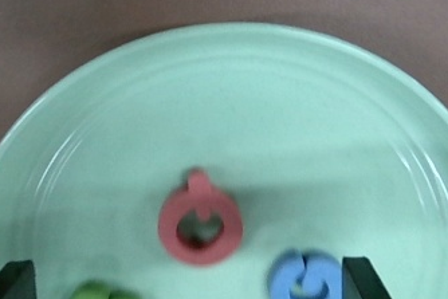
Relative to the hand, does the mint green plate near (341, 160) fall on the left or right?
Right.
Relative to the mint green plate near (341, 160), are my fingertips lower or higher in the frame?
Lower.
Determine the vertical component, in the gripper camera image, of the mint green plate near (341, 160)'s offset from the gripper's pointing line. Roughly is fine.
Up by 24 mm.
